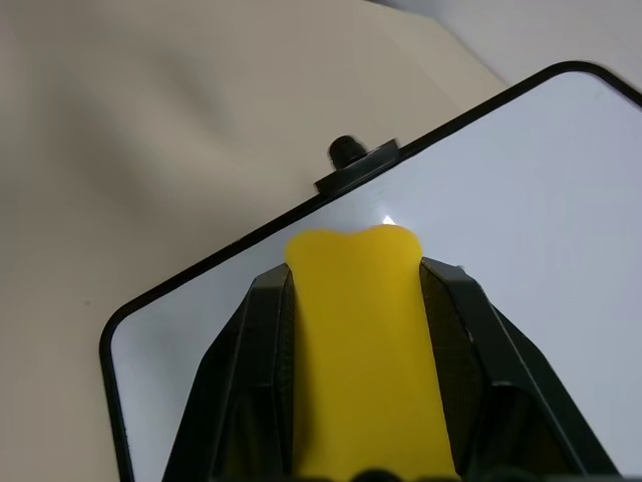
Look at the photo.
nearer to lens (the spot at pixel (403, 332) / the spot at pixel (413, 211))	the spot at pixel (403, 332)
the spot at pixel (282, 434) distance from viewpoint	2.6 inches
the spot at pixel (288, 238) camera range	5.2 inches
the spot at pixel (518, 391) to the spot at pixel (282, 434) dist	1.5 inches
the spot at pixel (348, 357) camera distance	3.4 inches
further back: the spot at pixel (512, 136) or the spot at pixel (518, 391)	the spot at pixel (512, 136)
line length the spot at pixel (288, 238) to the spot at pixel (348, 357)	2.2 inches
